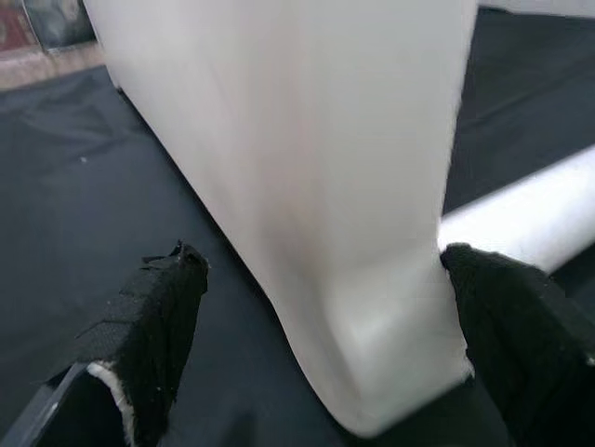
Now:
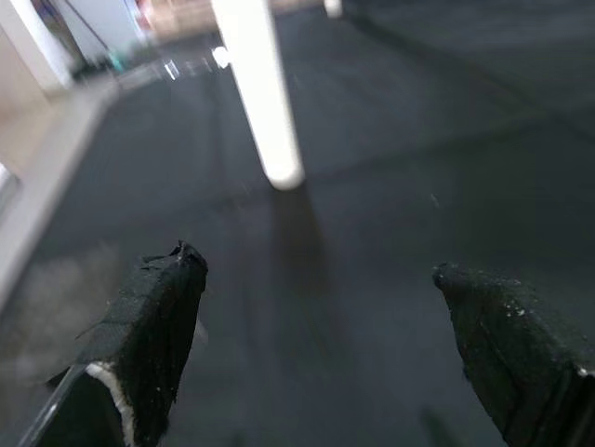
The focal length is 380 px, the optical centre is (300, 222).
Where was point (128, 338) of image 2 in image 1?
on the gripper
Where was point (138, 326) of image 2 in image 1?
on the gripper
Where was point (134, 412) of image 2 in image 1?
on the gripper
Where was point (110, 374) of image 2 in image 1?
on the gripper
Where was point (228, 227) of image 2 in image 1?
out of view
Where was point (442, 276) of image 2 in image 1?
on the gripper
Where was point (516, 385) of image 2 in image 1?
on the gripper
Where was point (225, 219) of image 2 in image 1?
out of view
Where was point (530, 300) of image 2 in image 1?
on the gripper
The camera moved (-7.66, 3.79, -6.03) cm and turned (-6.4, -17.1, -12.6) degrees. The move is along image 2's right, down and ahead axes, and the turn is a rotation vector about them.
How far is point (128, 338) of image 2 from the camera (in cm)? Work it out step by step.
Match in image 1: it moves with the camera, so can't triangulate
Estimated depth ~ 6.3 cm
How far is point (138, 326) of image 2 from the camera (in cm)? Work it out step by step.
Match in image 1: it moves with the camera, so can't triangulate
Estimated depth ~ 6.5 cm
